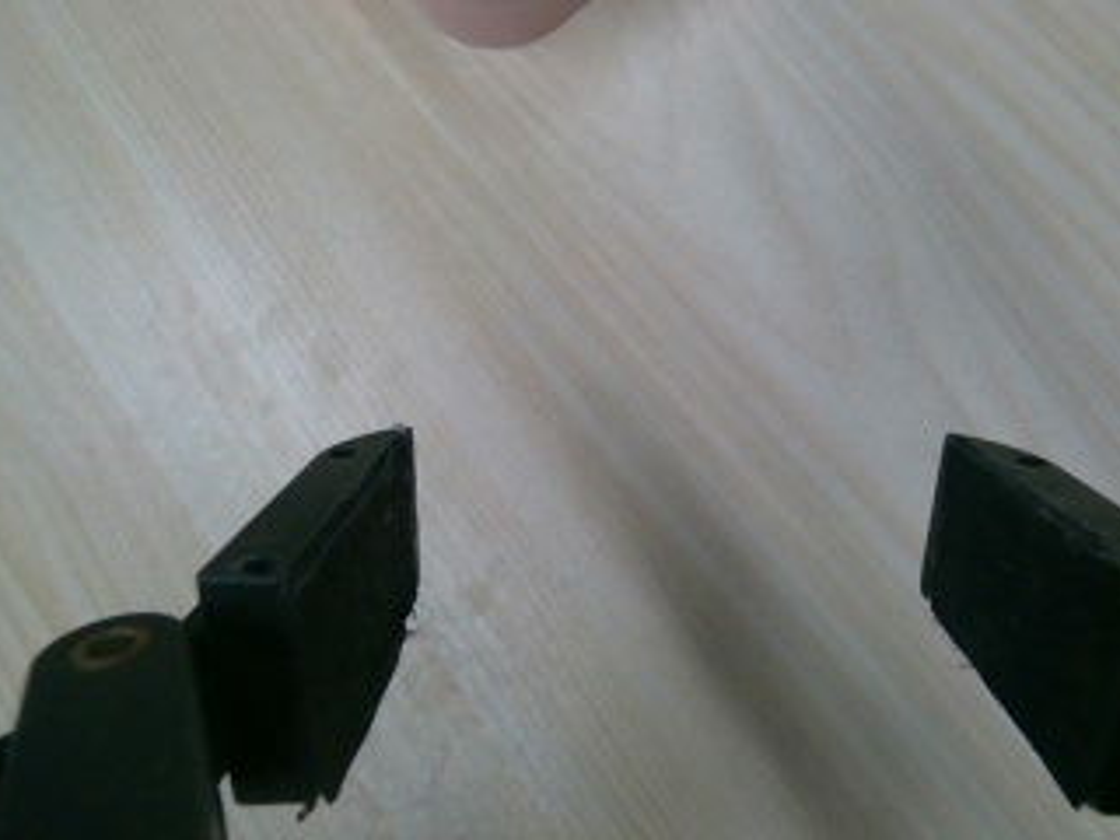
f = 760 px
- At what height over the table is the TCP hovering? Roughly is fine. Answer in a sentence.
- I'd estimate 2 inches.
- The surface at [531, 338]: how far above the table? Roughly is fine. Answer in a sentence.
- It's 0 inches up.
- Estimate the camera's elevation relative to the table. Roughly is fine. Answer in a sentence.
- It's 6 inches up.
